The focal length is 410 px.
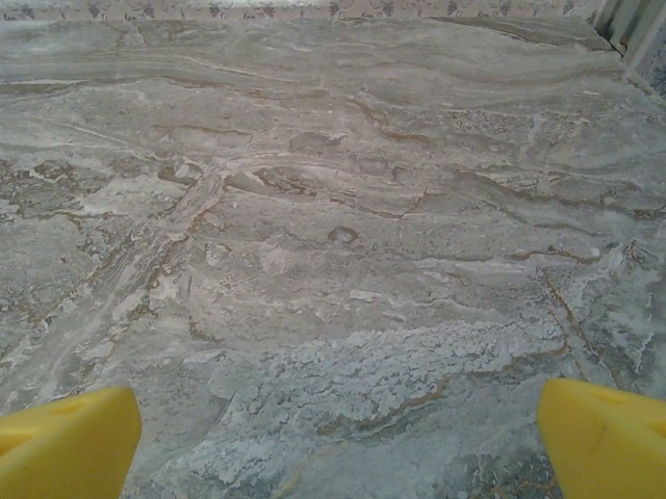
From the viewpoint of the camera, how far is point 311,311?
0.176 m

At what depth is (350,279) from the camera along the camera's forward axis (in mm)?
187

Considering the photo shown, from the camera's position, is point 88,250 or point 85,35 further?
point 85,35

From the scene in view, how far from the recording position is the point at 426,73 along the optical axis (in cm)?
30.6

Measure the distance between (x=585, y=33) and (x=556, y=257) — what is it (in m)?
0.272

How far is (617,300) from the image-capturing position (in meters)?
0.180

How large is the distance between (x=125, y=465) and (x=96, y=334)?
98mm

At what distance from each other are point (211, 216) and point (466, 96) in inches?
7.74

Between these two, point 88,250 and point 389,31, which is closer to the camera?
point 88,250

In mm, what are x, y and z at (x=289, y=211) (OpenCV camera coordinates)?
(-23, -20, 214)

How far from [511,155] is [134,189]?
0.220 meters

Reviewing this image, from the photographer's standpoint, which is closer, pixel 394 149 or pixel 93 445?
pixel 93 445

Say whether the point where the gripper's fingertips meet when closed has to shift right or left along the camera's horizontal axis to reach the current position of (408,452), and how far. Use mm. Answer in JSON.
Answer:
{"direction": "right", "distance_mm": 25}

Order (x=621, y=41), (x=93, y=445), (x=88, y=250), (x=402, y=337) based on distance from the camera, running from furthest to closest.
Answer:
1. (x=621, y=41)
2. (x=88, y=250)
3. (x=402, y=337)
4. (x=93, y=445)

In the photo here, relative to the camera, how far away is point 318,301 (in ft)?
0.587

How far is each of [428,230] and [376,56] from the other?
0.610ft

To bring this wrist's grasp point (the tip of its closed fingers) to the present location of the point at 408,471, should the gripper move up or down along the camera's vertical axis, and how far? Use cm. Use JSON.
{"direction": "down", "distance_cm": 4.0}

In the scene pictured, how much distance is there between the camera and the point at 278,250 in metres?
0.197

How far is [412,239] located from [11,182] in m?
0.225

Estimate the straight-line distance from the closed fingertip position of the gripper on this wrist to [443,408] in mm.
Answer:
73

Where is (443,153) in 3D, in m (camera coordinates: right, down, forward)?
(0.066, -0.058, 0.245)

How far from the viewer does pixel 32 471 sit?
0.063 metres

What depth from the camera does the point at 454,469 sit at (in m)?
0.137

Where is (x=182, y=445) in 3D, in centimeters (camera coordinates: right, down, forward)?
(-5.3, 6.9, 14.2)

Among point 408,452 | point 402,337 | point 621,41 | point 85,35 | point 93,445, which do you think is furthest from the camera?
point 621,41

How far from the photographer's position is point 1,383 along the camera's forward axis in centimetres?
15.6

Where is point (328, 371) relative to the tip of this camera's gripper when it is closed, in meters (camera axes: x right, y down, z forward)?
(-0.003, 0.012, 0.066)
